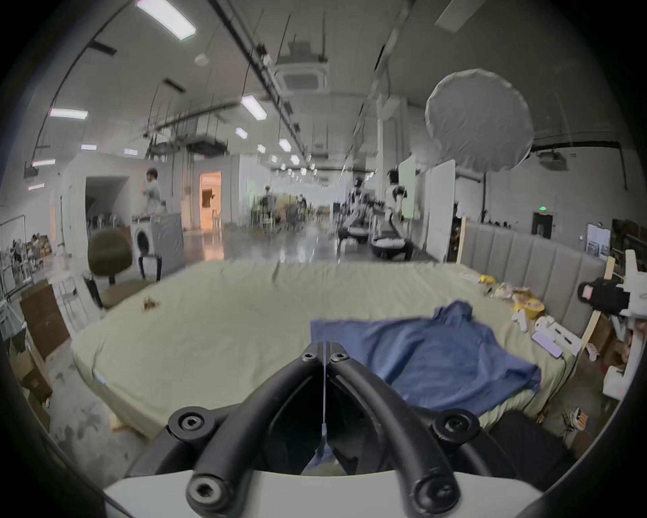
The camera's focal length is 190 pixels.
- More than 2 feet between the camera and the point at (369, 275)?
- Yes.
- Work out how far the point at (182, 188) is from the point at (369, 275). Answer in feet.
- ~26.2 feet.
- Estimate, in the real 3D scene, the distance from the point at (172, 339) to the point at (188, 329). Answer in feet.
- ~0.2 feet.
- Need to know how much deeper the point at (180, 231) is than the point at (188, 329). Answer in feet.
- ~5.7 feet.
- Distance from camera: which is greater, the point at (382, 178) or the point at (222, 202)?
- The point at (222, 202).
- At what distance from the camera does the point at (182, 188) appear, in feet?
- ~19.0 feet.
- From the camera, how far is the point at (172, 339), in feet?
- ~1.4 feet.
